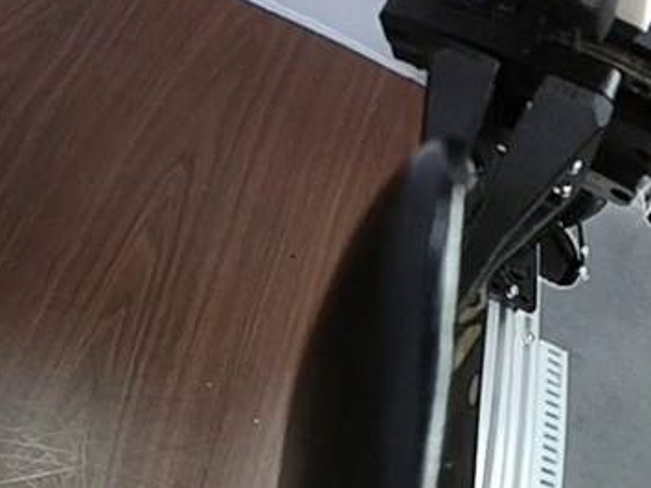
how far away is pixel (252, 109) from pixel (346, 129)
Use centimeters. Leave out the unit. 9.8
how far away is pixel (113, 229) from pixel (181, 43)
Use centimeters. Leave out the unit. 22.5
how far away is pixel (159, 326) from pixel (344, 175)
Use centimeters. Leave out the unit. 23.6
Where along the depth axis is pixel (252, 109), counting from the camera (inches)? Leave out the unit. 22.5
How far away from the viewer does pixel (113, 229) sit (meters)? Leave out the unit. 0.452
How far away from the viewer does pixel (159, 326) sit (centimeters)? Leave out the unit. 42.9
